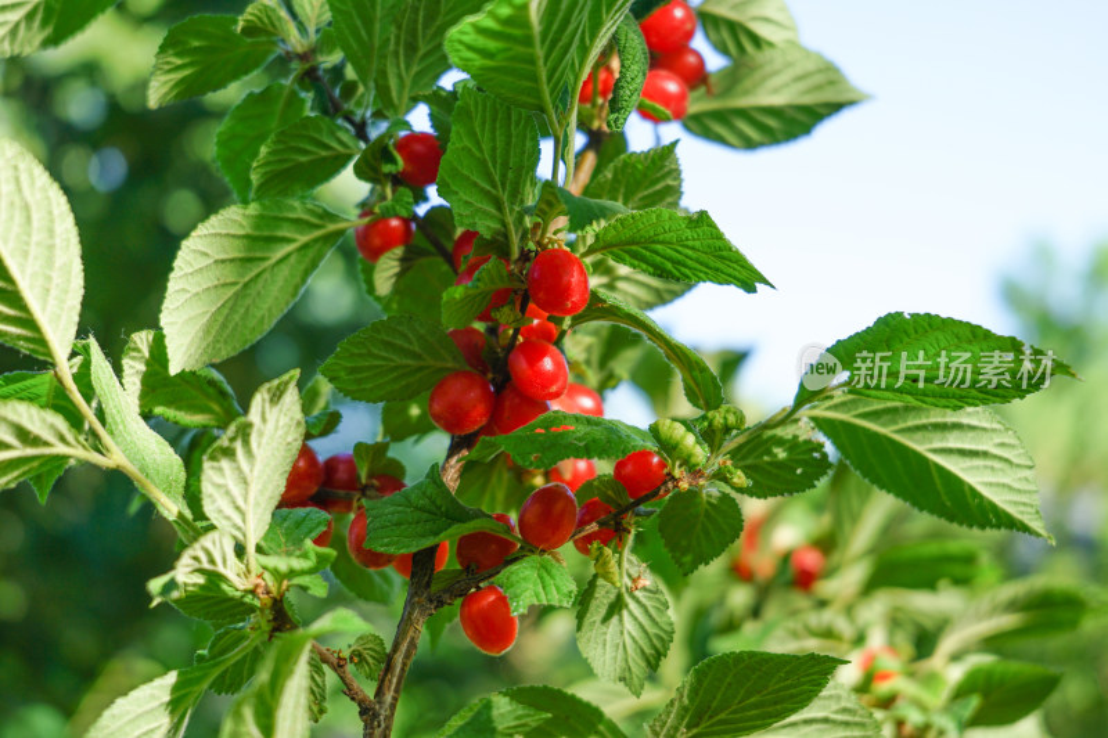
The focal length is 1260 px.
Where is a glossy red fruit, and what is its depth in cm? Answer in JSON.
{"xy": [489, 621], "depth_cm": 25.0}
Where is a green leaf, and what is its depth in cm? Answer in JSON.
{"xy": [941, 363], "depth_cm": 22.8}
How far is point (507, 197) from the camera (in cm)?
23.8
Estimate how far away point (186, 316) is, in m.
0.256
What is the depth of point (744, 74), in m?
0.337
